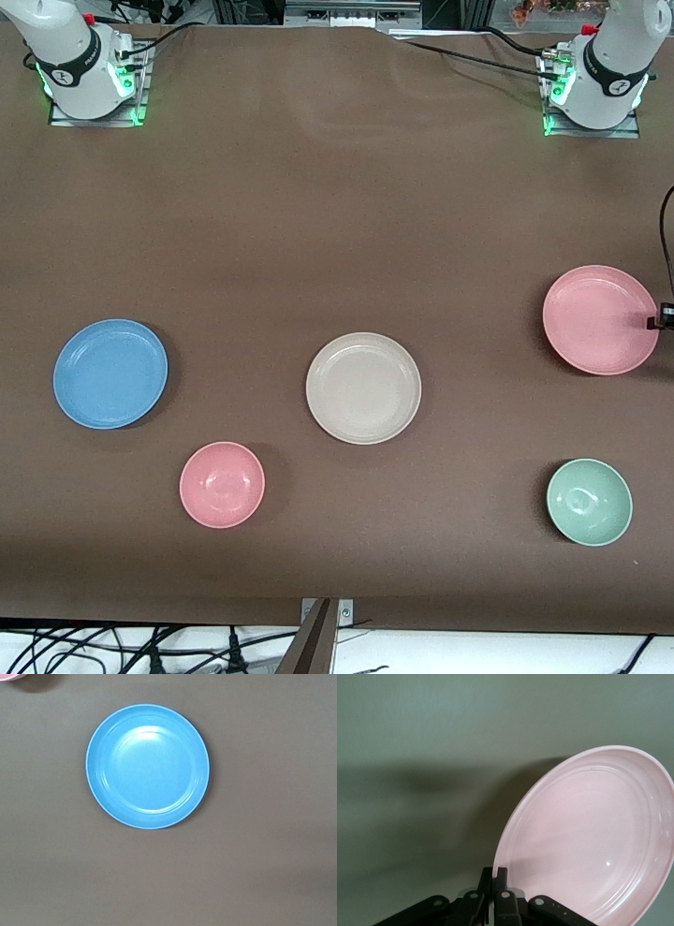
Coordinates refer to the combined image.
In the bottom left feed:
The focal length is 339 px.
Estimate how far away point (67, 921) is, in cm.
62.6
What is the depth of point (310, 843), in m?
0.58
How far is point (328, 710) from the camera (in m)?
0.54
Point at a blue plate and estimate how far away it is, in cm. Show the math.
Location: (148, 767)
Endpoints: (102, 721), (192, 811)
Size in the image = sqrt((192 - 102)**2 + (811 - 721)**2) = 127 px
Physical size ~ 20.1 cm
Distance = focal length * physical size / size in the image = 339 * 20.1 / 127 = 53.7 cm
